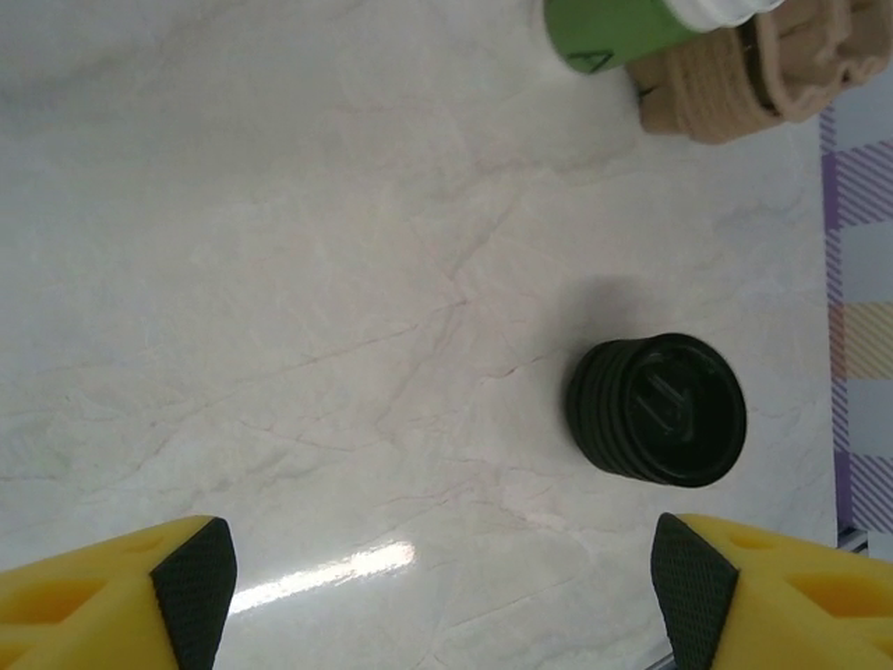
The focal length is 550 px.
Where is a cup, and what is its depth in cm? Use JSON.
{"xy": [656, 411], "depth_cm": 33.6}
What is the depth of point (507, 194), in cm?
33.8
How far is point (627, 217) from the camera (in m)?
0.401
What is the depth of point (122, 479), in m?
0.225
